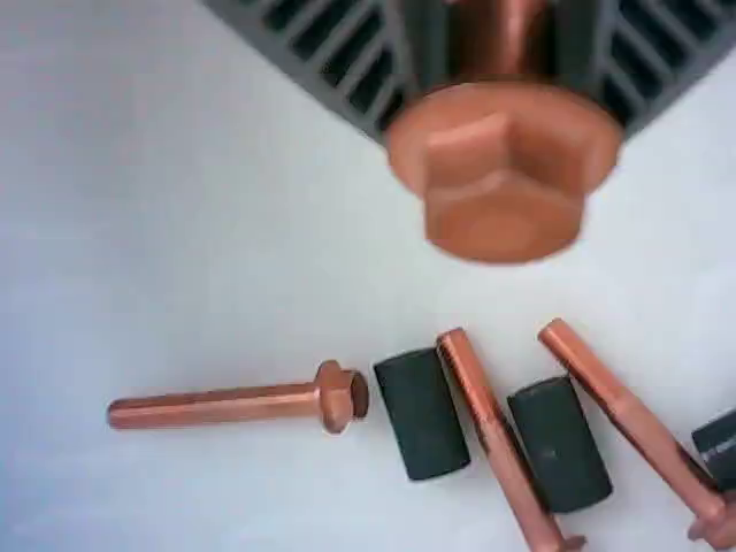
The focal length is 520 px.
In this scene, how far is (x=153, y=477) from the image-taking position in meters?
0.226

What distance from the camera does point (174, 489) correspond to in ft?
0.741

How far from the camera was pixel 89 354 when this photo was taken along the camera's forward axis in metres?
0.224

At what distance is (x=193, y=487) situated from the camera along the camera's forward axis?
8.88 inches

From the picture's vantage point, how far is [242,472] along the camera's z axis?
22.5cm

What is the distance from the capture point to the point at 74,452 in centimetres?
22.7

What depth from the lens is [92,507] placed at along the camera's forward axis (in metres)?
0.228

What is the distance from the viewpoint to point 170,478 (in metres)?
0.226

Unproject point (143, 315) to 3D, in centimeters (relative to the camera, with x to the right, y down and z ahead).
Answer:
(-9.6, 1.7, 22.2)

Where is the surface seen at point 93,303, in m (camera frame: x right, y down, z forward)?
(-0.117, 0.011, 0.223)

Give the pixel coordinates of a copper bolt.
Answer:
(503, 173)
